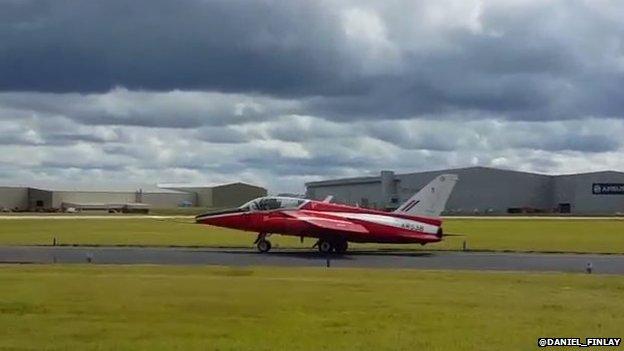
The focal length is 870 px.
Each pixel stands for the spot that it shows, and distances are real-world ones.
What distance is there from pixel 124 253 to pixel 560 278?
21.1 metres

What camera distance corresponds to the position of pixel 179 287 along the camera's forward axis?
76.1ft

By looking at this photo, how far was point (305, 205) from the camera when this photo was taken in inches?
1790

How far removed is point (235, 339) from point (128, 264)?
1986cm

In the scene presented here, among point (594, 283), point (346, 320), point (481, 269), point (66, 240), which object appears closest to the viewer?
point (346, 320)

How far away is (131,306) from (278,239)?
130ft

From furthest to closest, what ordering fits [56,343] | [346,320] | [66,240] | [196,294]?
[66,240], [196,294], [346,320], [56,343]

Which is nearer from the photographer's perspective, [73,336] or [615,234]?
[73,336]

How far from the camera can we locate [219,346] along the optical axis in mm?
14305

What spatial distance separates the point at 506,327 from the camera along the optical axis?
1633 centimetres

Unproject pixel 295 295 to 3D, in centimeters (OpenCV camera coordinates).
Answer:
(-41, 298, 2156)

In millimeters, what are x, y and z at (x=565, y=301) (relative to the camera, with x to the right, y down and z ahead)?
(6095, 3030, 20891)

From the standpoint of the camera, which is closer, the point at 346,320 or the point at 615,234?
the point at 346,320

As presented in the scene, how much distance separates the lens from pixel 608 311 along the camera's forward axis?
1894cm

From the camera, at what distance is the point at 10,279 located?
25219 mm

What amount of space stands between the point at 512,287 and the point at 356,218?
20659 mm

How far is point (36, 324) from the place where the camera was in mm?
16250

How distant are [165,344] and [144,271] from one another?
15.7 meters

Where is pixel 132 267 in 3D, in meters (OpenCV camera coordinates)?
(-6.55, 3.36, 31.69)

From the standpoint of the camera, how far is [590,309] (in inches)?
759

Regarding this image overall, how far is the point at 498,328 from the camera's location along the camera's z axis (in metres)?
16.2

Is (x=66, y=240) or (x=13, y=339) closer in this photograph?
(x=13, y=339)

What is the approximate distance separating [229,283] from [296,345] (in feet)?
34.0
